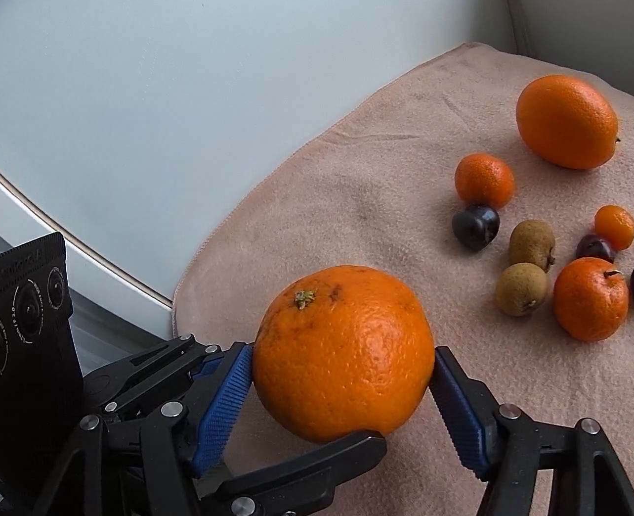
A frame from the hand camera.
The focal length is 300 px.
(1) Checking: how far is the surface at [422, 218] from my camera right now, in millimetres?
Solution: 184 mm.
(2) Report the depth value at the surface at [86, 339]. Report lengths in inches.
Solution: 9.5 in.
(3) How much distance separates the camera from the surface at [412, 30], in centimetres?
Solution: 25.6 cm.
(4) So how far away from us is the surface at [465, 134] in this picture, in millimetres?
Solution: 208 mm.
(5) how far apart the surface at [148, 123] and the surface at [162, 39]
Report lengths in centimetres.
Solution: 6.9 cm.
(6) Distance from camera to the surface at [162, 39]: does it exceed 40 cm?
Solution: Nope.
